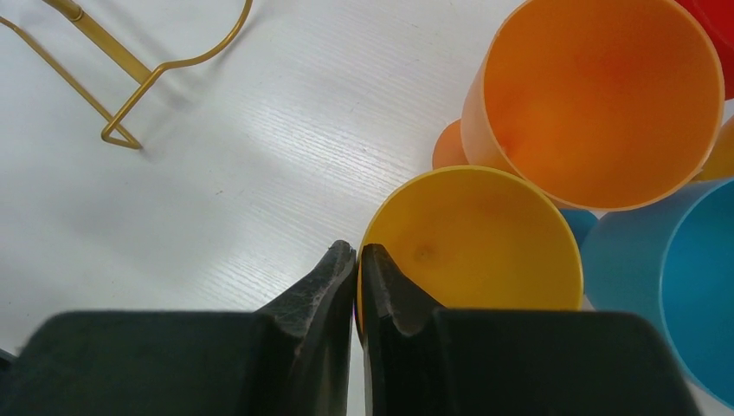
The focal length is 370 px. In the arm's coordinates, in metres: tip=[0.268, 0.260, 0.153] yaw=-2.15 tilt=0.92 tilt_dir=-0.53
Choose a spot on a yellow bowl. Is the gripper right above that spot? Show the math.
Yellow bowl: pixel (473, 231)
Spot straight below the gripper: (358, 252)
Error right in the image: about 0.049 m
Error up in the image: about 0.008 m
Image right, in the arm's axes = (cos(yaw), sin(yaw)) = (cos(-2.15), sin(-2.15)) = (-0.547, -0.837)
Image up, in the arm's axes = (-sin(yaw), cos(yaw)) = (0.837, -0.547)
Move = error right * image right + error up * image up = 0.049 * (-0.547, -0.837) + 0.008 * (0.837, -0.547) = (-0.020, -0.045) m
Target = tip + move = (0.268, 0.260) + (-0.020, -0.045) = (0.248, 0.215) m
Length of the move = sqrt((-0.020)^2 + (-0.045)^2) = 0.049 m
Lined up (within 0.02 m)? 0.049 >= 0.02, so no
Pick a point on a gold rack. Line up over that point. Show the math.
Gold rack: pixel (100, 36)
Spot straight below the gripper: (358, 252)
Error right in the image: about -0.195 m
Error up in the image: about 0.144 m
Image right, in the arm's axes = (cos(yaw), sin(yaw)) = (cos(-2.15), sin(-2.15)) = (-0.547, -0.837)
Image up, in the arm's axes = (-sin(yaw), cos(yaw)) = (0.837, -0.547)
Move = error right * image right + error up * image up = -0.195 * (-0.547, -0.837) + 0.144 * (0.837, -0.547) = (0.227, 0.084) m
Target = tip + move = (0.268, 0.260) + (0.227, 0.084) = (0.495, 0.344) m
Length of the move = sqrt(0.227^2 + 0.084^2) = 0.242 m
Lined up already (within 0.02 m)? 0.242 >= 0.02, so no
